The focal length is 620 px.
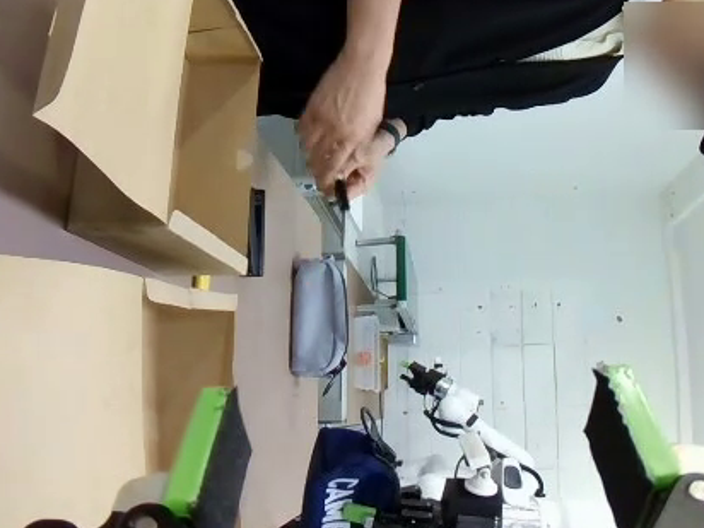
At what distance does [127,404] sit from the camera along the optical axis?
0.36 metres

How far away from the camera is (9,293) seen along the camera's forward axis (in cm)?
26.7

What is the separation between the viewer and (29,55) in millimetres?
381

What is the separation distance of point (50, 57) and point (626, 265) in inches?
161.59

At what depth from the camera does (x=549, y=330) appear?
3873mm

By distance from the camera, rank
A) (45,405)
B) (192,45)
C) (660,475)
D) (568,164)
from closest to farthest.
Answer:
1. (660,475)
2. (45,405)
3. (192,45)
4. (568,164)

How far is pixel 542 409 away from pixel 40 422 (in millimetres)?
3818

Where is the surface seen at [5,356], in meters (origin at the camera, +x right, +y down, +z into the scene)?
(-0.164, 0.045, 0.260)

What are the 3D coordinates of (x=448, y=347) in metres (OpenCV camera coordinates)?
(0.631, 0.554, 4.022)

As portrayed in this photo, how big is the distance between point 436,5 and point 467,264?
352.7 centimetres

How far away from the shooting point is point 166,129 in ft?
1.37

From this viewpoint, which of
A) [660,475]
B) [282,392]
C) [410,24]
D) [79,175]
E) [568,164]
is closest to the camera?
[660,475]

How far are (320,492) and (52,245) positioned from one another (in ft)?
1.39

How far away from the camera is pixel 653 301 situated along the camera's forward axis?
12.253 ft

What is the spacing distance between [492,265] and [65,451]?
3.96m

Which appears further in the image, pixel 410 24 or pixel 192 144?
pixel 410 24

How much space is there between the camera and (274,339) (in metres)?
0.94

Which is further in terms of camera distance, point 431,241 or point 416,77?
point 431,241

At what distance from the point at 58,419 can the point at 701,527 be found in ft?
0.98

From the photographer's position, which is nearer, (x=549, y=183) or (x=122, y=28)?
(x=122, y=28)

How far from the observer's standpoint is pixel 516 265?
4056mm

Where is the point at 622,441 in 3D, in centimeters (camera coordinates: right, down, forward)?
(5.6, 3.8, 11.8)

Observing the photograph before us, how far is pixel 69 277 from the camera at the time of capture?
312 mm
